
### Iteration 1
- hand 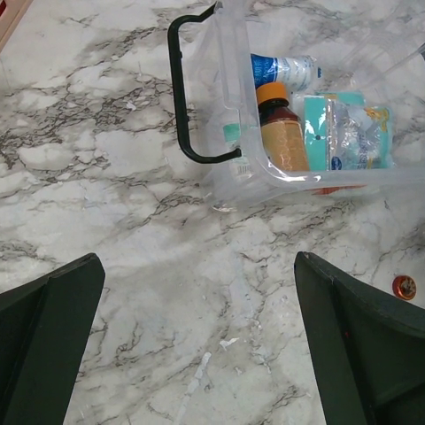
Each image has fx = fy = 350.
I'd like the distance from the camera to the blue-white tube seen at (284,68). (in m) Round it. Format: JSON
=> {"answer_m": 0.32}
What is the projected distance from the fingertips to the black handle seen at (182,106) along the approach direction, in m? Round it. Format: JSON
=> {"answer_m": 0.12}

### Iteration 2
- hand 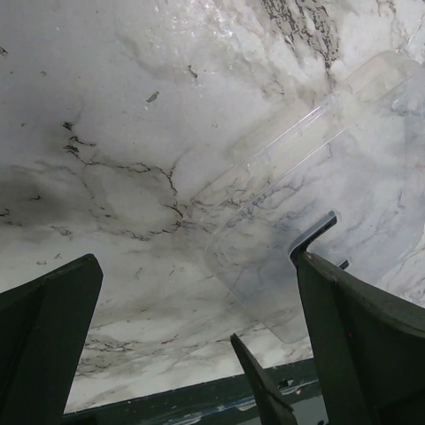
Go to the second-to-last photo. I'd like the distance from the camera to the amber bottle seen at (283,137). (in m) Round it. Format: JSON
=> {"answer_m": 0.30}
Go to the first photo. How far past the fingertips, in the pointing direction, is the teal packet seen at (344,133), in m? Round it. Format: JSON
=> {"answer_m": 0.19}
